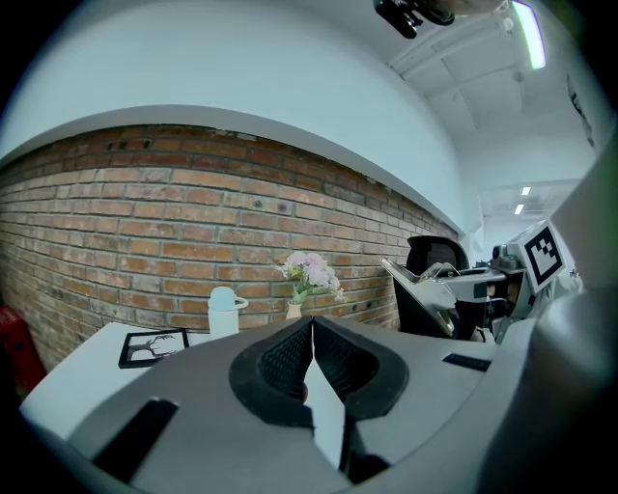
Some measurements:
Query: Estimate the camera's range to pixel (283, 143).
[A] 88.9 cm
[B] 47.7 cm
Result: B
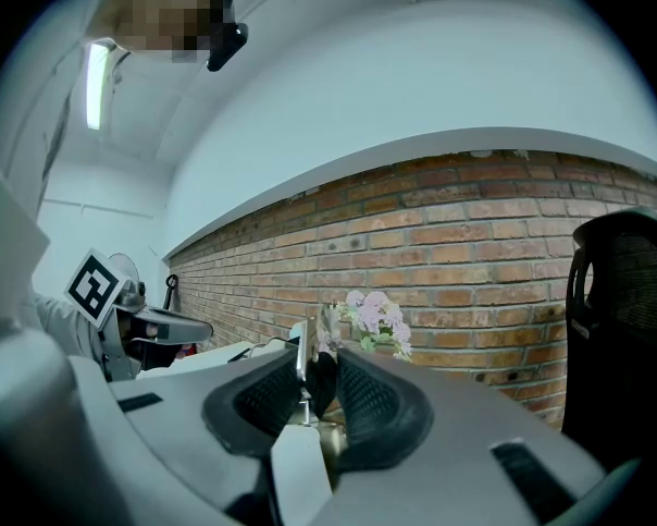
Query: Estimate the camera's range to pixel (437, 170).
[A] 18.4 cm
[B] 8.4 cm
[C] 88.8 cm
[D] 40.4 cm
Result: D
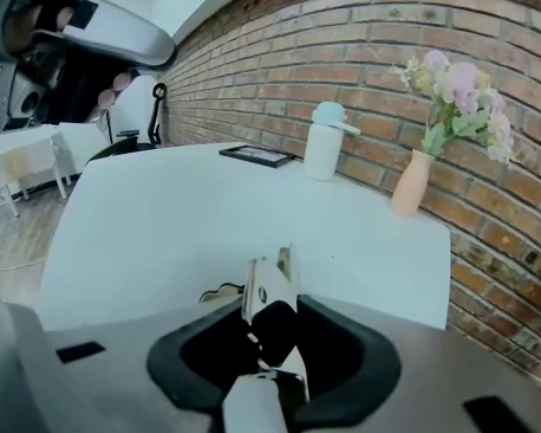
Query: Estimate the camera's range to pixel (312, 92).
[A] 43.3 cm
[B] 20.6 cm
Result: A
